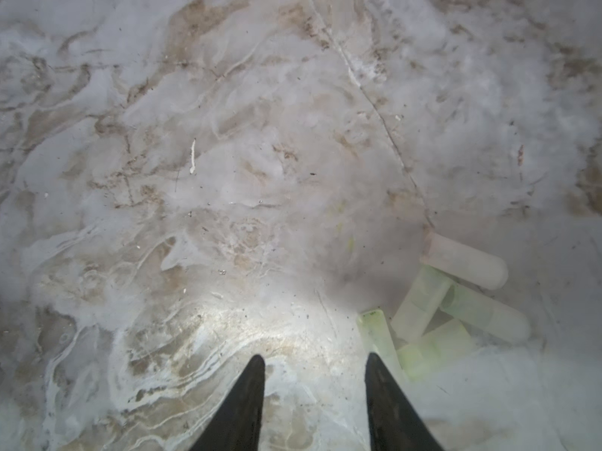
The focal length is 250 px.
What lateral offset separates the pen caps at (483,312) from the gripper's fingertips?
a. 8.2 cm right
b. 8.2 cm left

a

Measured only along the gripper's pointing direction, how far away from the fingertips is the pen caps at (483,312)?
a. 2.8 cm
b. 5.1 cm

a

